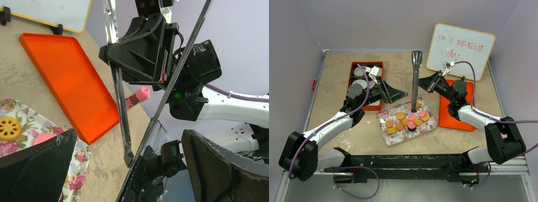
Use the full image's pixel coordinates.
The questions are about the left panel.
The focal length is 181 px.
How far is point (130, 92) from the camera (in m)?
0.777
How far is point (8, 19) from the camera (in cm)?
40.3
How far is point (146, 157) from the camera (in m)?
0.621
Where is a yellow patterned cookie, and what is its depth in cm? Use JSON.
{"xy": [6, 128], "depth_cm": 31.0}
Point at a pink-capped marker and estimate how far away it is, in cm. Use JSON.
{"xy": [139, 95], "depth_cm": 59.5}
